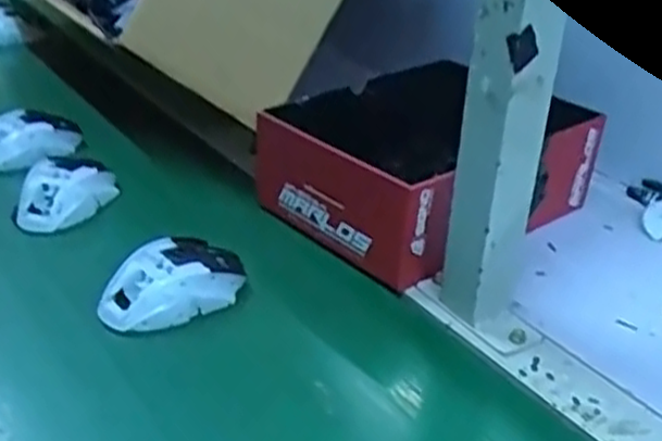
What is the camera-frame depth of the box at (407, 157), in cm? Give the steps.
Edges: (275, 214), (606, 117)
Real size across the view ≈ 29.8 cm
Size in pixels = sqrt((606 - 275)^2 + (214 - 117)^2) = 345 px
Focal length ≈ 810 px
Depth = focal length * real size / size in pixels = 810 * 29.8 / 345 = 70.0 cm
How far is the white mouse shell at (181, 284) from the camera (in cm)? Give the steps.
Edges: (97, 314), (240, 259)
Real size across the view ≈ 11.5 cm
Size in pixels = sqrt((240 - 97)^2 + (314 - 259)^2) = 153 px
Depth = focal length * real size / size in pixels = 810 * 11.5 / 153 = 60.9 cm
